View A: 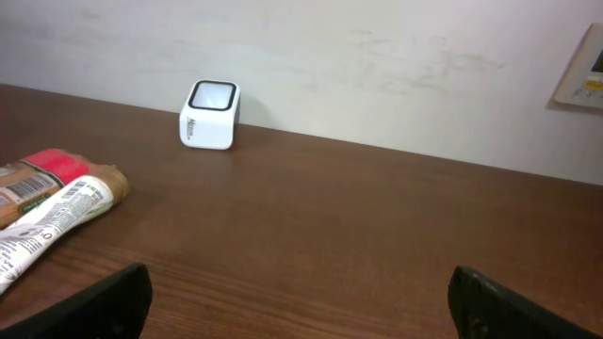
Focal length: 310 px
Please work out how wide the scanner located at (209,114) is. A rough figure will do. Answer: 9 centimetres or so.
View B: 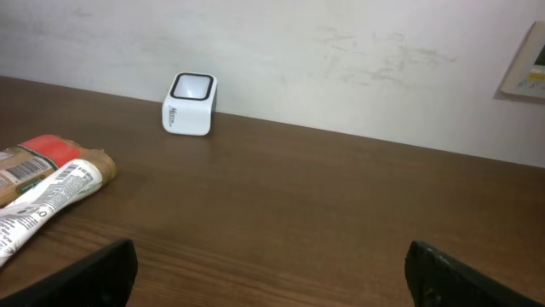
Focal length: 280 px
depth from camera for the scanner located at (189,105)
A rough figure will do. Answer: The camera is 51 centimetres from the scanner located at (189,105).
